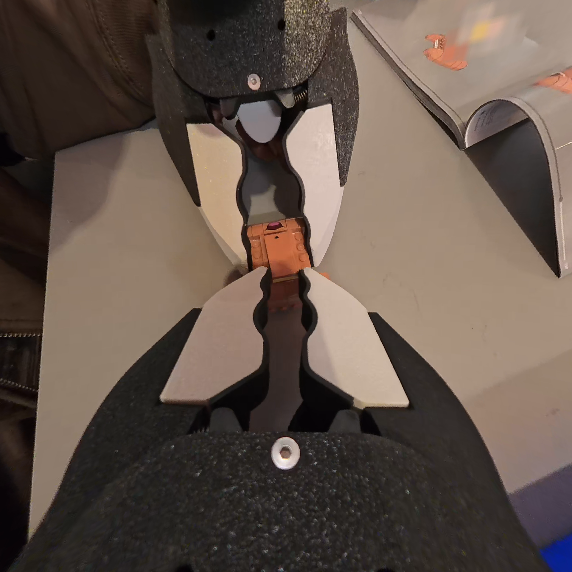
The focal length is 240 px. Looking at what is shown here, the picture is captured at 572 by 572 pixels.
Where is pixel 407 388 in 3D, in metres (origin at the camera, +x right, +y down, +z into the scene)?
(0.034, 0.029, 0.067)

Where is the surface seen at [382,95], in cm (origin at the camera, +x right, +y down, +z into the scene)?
(9.3, -18.4, 23.3)

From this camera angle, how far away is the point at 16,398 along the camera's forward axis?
0.176 metres

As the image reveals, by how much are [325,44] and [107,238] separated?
0.207 metres

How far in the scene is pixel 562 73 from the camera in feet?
0.587

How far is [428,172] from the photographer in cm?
21.3

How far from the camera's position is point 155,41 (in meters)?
0.106

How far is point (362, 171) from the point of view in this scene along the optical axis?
215 millimetres

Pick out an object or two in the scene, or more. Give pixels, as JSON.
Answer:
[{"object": "open booklet", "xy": [495, 93]}]

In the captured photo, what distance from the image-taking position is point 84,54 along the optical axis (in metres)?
0.171

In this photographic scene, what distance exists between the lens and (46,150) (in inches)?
8.79

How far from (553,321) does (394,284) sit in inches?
4.74

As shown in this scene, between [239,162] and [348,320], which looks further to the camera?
[239,162]

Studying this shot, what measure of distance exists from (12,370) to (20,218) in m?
0.126

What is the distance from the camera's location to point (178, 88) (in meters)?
0.114

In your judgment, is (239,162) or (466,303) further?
(466,303)

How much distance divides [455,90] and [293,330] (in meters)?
0.264

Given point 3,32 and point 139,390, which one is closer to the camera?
point 139,390
